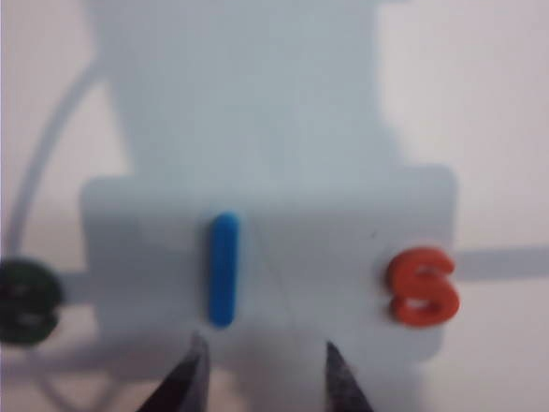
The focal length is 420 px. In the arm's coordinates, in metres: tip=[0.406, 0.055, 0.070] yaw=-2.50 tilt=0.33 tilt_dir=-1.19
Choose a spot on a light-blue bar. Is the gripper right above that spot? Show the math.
Light-blue bar: pixel (222, 266)
Going straight down, the gripper lands at: (267, 285)
Offset right in the picture: about -0.013 m
Offset up in the picture: about 0.008 m
Picture right, in the arm's axes = (cos(yaw), sin(yaw)) = (cos(-2.50), sin(-2.50)) = (-0.801, -0.598)
Picture up, in the arm's axes = (-sin(yaw), cos(yaw)) = (0.598, -0.801)
Move = offset right * picture right + offset up * picture up = -0.013 * (-0.801, -0.598) + 0.008 * (0.598, -0.801) = (0.015, 0.001) m
Goal = tip + move = (0.406, 0.055) + (0.015, 0.001) = (0.421, 0.056) m
Length of the move = sqrt(0.015^2 + 0.001^2) = 0.015 m
Lined up (within 0.02 m)? 0.015 < 0.02, so yes
